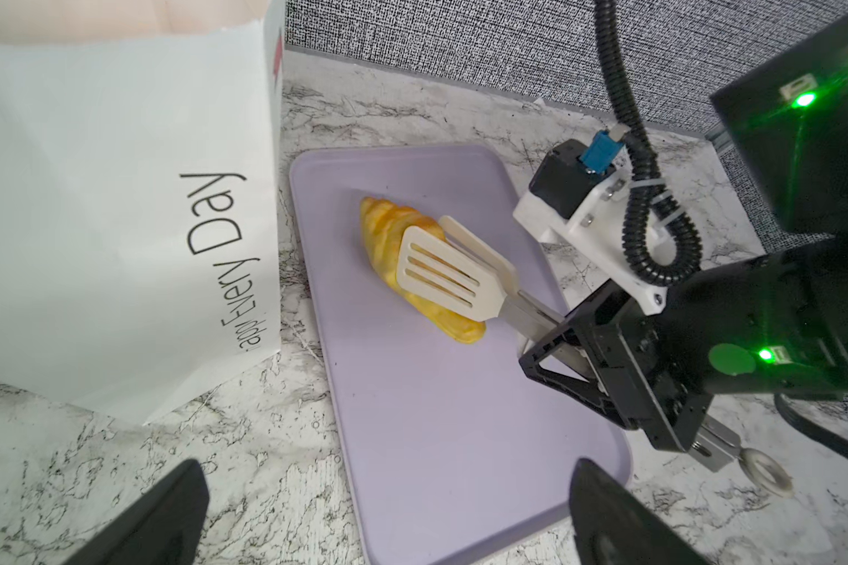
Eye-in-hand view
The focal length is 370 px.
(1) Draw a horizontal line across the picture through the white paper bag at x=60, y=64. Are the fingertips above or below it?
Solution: In the picture, the fingertips are below the white paper bag at x=60, y=64.
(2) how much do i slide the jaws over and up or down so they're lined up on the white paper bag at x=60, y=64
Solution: The move is 0.065 meters left and 0.088 meters up.
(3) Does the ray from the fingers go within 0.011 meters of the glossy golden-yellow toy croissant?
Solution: no
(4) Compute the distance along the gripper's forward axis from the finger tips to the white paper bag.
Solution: I'd say 0.024 meters.
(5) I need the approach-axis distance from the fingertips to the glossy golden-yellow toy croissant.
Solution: 0.241 meters from the fingertips.
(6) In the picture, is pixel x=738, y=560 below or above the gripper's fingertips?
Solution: Pixel x=738, y=560 appears below the gripper's fingertips in the picture.
